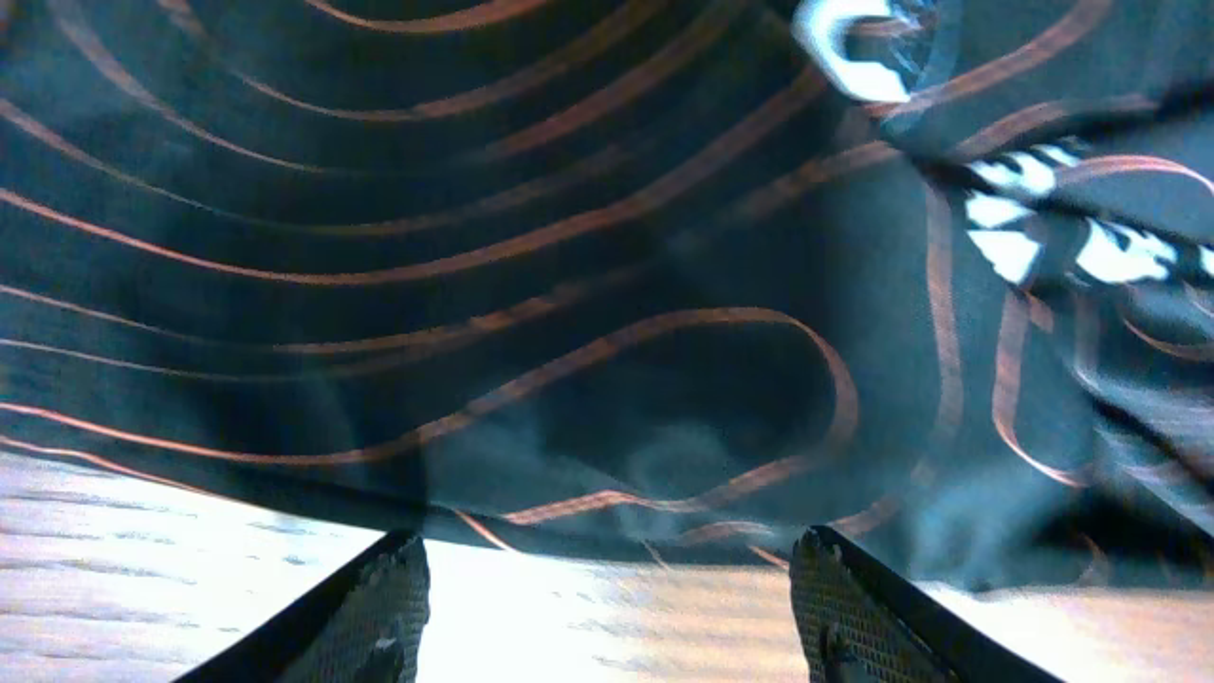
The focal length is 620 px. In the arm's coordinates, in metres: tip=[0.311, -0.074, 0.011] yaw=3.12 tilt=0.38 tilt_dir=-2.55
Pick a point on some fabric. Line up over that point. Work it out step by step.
Fabric: pixel (496, 274)
Spot straight below the gripper: (569, 493)
Offset right in the picture: about -0.012 m
Offset up in the picture: about 0.042 m
Picture right, in the arm's axes = (cos(yaw), sin(yaw)) = (cos(3.12), sin(3.12)) = (-1.000, 0.022)
Picture up, in the arm's axes = (-sin(yaw), cos(yaw)) = (-0.022, -1.000)
Move = offset right * picture right + offset up * picture up = -0.012 * (-1.000, 0.022) + 0.042 * (-0.022, -1.000) = (0.011, -0.042) m
New position = tip + move = (0.311, -0.074) + (0.011, -0.042) = (0.322, -0.116) m
Length of the move = sqrt(0.011^2 + (-0.042)^2) = 0.043 m
Already lined up (within 0.02 m)? 0.043 >= 0.02, so no
